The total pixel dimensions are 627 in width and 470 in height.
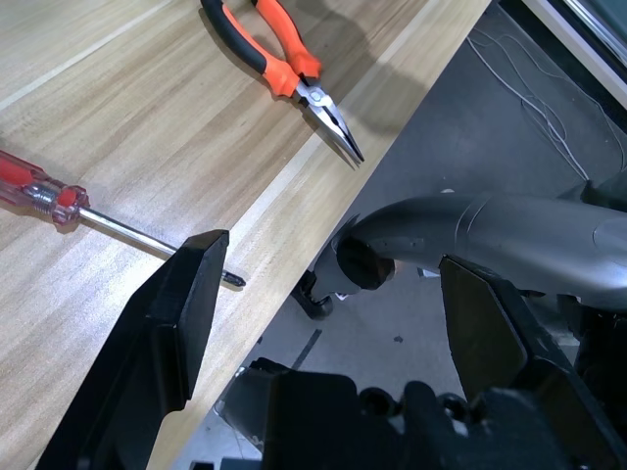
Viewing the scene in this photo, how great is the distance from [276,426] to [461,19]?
47.9cm

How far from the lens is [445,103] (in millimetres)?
1310

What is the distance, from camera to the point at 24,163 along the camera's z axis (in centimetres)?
20.9

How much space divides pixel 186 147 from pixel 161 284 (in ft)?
0.618

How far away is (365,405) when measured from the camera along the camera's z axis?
0.064 m

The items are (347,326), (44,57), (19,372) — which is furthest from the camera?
(347,326)

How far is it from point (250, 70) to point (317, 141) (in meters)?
0.076

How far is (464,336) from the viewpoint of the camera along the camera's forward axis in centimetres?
10.6

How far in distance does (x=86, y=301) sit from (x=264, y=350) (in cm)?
66.4

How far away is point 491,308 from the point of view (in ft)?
0.311

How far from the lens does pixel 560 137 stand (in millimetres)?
1473

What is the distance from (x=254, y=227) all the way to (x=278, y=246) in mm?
20

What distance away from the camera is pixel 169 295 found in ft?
0.282

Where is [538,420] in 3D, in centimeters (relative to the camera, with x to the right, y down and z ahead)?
(3.8, 3.0, 6.2)

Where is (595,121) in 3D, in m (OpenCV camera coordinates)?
(1.190, -0.481, 1.574)

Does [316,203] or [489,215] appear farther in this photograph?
[489,215]

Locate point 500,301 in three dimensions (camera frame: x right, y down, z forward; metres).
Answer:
(0.047, 0.016, 0.093)

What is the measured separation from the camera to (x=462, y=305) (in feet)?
0.357

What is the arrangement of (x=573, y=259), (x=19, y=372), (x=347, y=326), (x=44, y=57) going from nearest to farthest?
1. (x=19, y=372)
2. (x=44, y=57)
3. (x=573, y=259)
4. (x=347, y=326)

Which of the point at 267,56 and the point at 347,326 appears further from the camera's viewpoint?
the point at 347,326

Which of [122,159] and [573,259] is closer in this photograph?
[122,159]

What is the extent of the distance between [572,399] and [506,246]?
326 millimetres

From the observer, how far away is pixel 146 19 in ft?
0.921
